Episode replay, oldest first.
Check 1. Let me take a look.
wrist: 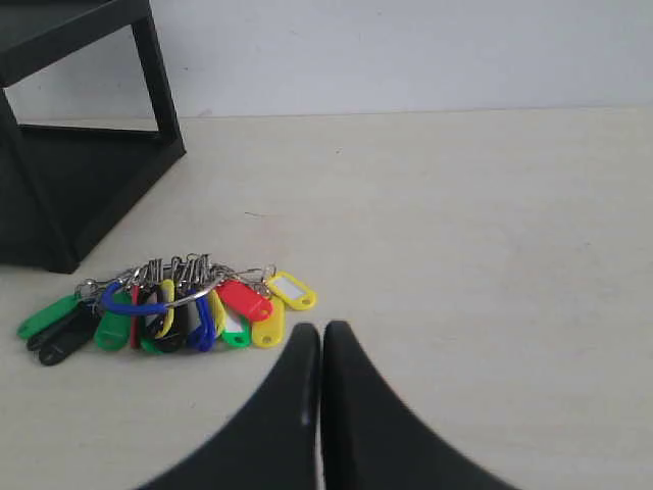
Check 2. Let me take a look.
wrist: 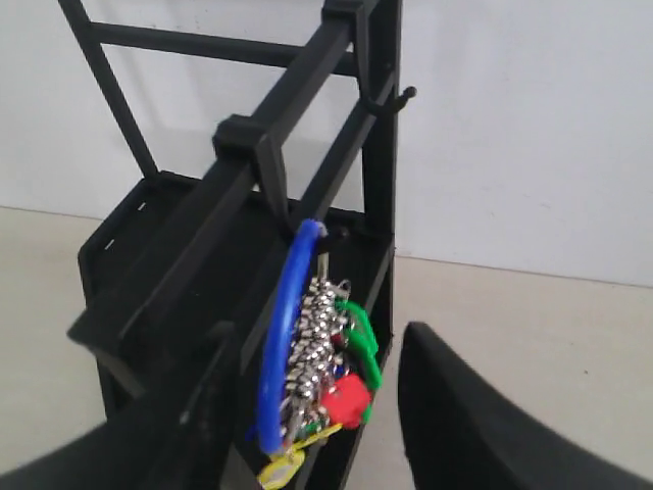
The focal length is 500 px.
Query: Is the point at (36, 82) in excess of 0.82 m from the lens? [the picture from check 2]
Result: no
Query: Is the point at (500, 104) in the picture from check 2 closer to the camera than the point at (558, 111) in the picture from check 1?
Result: yes
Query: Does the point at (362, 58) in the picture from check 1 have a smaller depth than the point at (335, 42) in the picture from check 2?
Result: no
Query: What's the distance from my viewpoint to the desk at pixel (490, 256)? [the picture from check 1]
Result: 0.415 m
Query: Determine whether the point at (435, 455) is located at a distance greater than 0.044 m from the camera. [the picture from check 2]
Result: yes
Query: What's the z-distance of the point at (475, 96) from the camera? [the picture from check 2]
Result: 0.407 m
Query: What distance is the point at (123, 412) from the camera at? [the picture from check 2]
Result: 0.078 m
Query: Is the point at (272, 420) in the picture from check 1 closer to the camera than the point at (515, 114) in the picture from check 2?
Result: yes
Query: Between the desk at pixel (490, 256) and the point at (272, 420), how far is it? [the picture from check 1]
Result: 0.368 m
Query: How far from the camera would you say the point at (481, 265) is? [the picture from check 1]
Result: 0.406 m
